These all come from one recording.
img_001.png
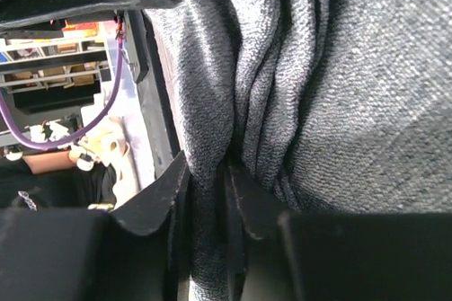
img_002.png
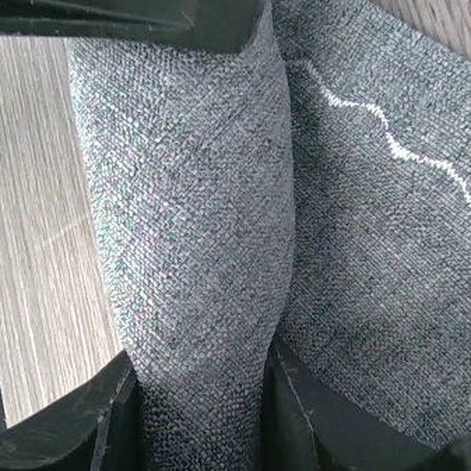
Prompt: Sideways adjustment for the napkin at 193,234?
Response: Left by 0.3 centimeters

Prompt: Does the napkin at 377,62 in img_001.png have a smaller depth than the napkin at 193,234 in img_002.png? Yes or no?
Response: Yes

